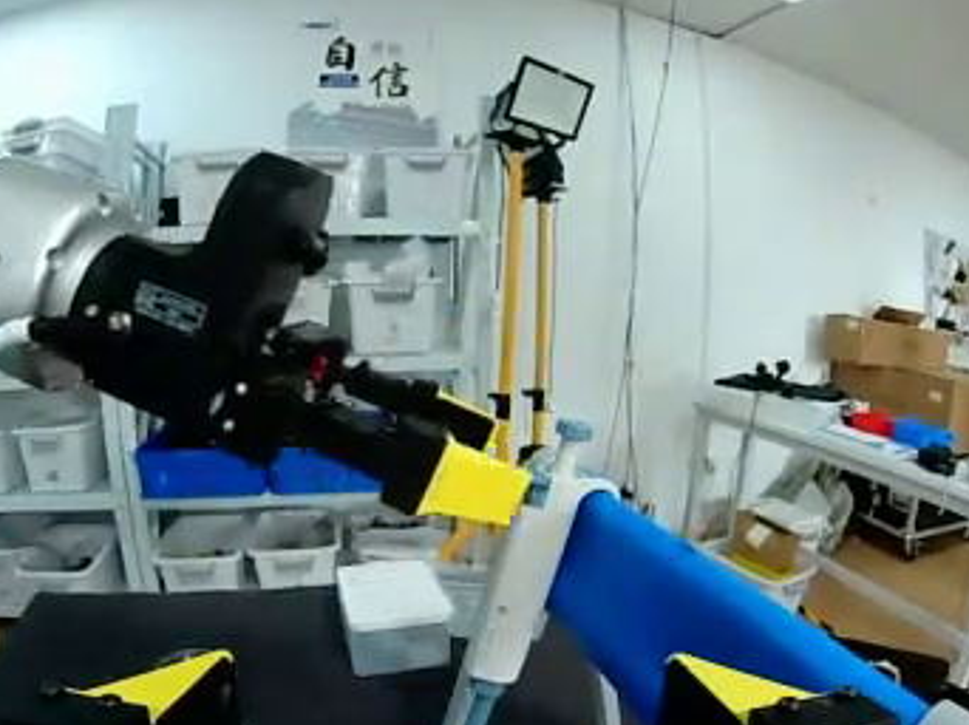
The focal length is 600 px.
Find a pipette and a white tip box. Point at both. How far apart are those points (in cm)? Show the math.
Pipette: at (505, 613), depth ~ 30.0 cm
White tip box: at (392, 618), depth ~ 56.6 cm
Difference in the image plane ~ 11.7 cm
Depth difference = 56.6 - 30.0 = 26.6 cm
Straight-line distance = sqrt(difference in the image plane**2 + depth difference**2) = sqrt(11.7**2 + 26.6**2) = 29.1 cm
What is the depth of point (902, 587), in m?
2.135
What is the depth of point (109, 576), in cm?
179.3
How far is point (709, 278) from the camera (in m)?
2.616
